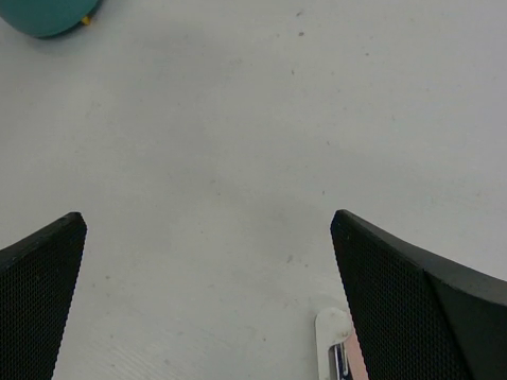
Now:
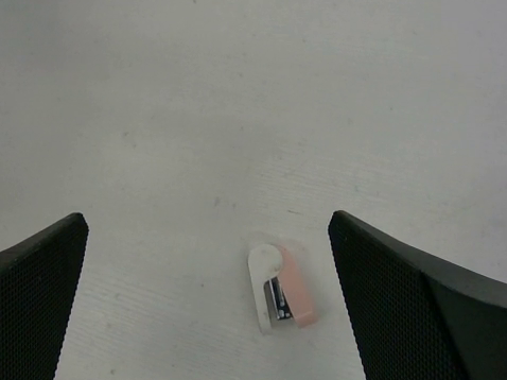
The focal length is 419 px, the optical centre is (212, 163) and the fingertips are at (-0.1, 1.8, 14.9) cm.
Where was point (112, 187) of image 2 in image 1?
[190, 229]
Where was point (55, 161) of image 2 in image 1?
[142, 197]
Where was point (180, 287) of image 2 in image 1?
[243, 336]
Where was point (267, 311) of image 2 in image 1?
[329, 377]
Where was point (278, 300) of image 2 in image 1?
[342, 368]
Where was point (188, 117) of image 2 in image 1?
[272, 176]
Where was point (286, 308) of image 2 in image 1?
[350, 378]
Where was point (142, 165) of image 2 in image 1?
[222, 213]
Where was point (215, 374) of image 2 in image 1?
out of view
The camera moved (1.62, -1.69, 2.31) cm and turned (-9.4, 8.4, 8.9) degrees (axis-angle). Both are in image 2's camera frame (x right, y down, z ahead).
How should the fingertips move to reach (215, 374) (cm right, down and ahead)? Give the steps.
Match in image 1: out of view, so can't triangulate
Depth ≈ 32.1 cm
Right of the camera ≈ 0.3 cm
Down from the camera ≈ 16.3 cm
Offset = (right, down, depth) - fingertips = (0.3, 16.3, 32.1) - (-0.1, 1.8, 14.9) = (0.4, 14.5, 17.2) cm
Between the fingers? no
